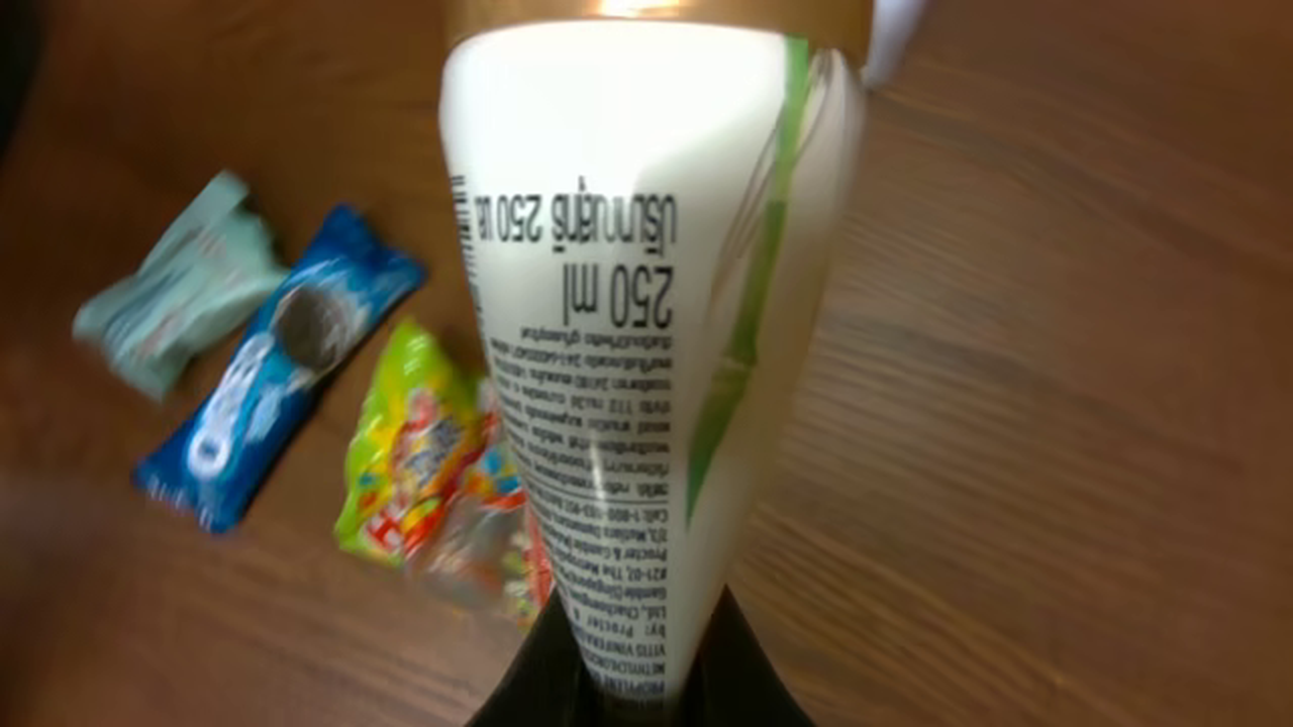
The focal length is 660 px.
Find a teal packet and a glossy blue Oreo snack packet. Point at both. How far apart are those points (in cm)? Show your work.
Teal packet: pixel (209, 275), depth ≈ 35.9 cm
Glossy blue Oreo snack packet: pixel (352, 275), depth ≈ 34.8 cm
Offset in the image plane ≈ 8.5 cm
Depth offset = 35.9 − 34.8 = 1.1 cm
Distance = √(offset in the image plane² + depth offset²) = √(8.5² + 1.1²) = 8.6 cm
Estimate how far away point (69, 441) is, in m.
0.414
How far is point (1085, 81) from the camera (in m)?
0.317
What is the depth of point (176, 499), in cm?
36.5
